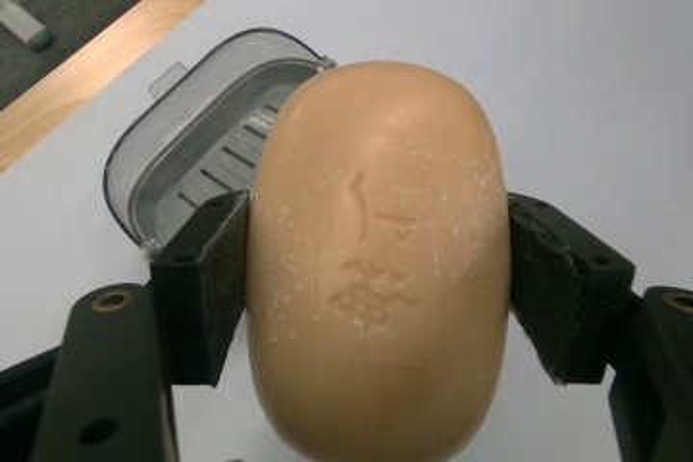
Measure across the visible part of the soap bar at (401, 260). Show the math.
Physical size ≈ 5.8 cm
Opposite edges: (247, 260), (509, 260)
Size in pixels = 509 - 247 = 262 px
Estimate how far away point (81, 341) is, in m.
0.063
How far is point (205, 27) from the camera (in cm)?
28.0
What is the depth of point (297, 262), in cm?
8.5
